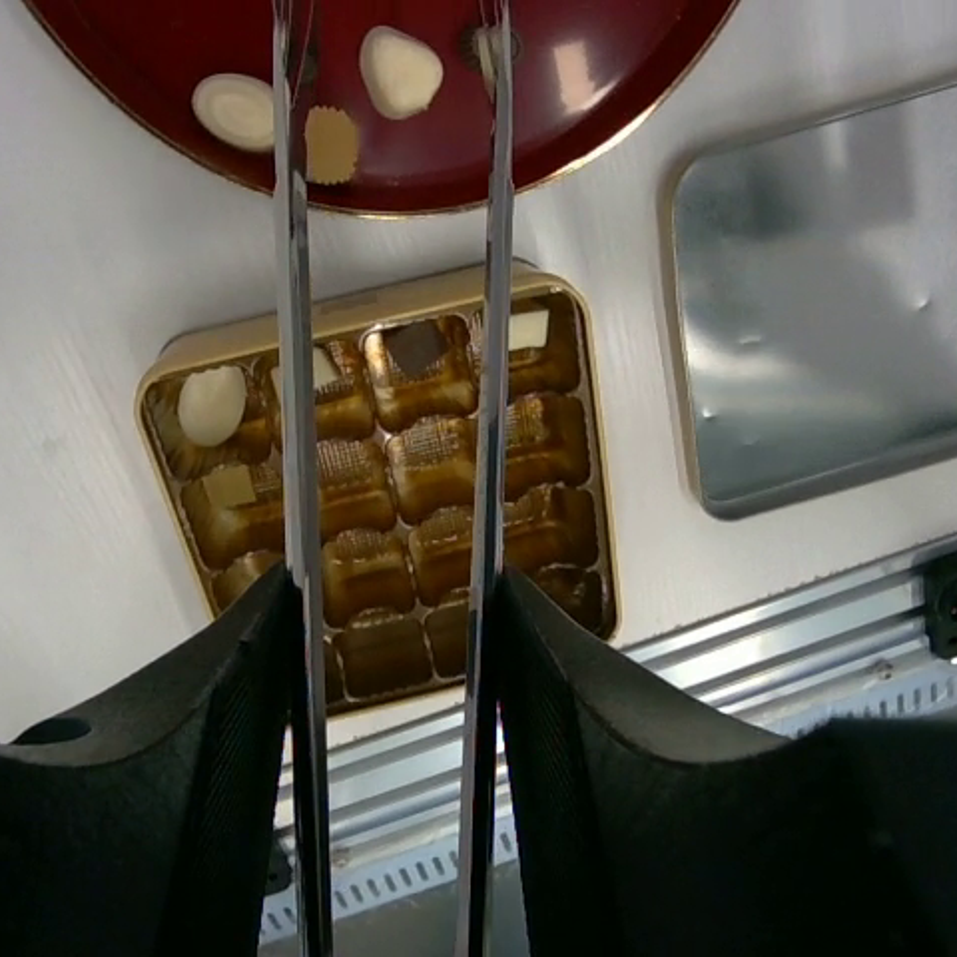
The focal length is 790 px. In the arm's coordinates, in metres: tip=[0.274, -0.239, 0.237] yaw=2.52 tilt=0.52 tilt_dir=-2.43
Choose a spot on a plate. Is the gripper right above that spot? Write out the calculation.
Plate: pixel (597, 60)
Spot straight below the gripper: (336, 362)
Error right in the image ≈ 0.110 m
Error up in the image ≈ 0.117 m
Image right, in the arm's axes = (cos(yaw), sin(yaw)) = (cos(2.52), sin(2.52)) = (-0.813, 0.582)
Image up, in the arm's axes = (-sin(yaw), cos(yaw)) = (-0.582, -0.813)
Move = error right · image right + error up · image up = 0.110 · (-0.813, 0.582) + 0.117 · (-0.582, -0.813) = (-0.158, -0.031) m
New position = tip + move = (0.274, -0.239) + (-0.158, -0.031) = (0.116, -0.270) m
Length of the move = √((-0.158)² + (-0.031)²) = 0.161 m
Lined up (within 0.02 m)? 0.161 ≥ 0.02, so no
